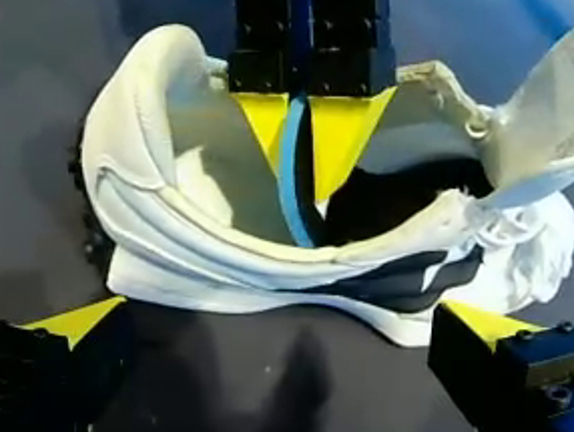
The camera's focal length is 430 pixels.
distance from camera to the surface at <161, 394> in inches? Reply in plain English.
Answer:
Roughly 7.1 in.
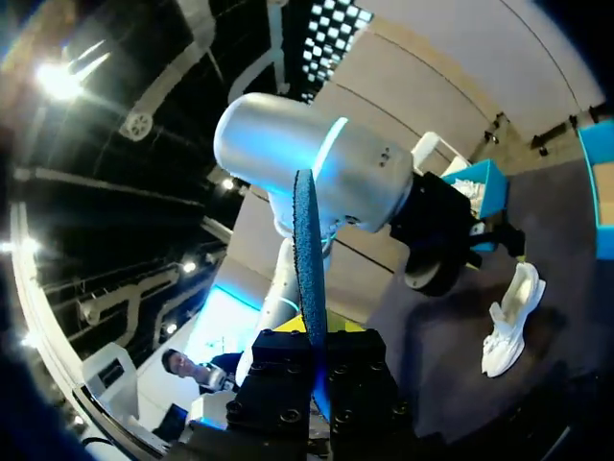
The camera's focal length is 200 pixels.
distance from camera to the surface at <460, 367> in inches? Reply in plain English.
Answer:
Roughly 15.2 in.
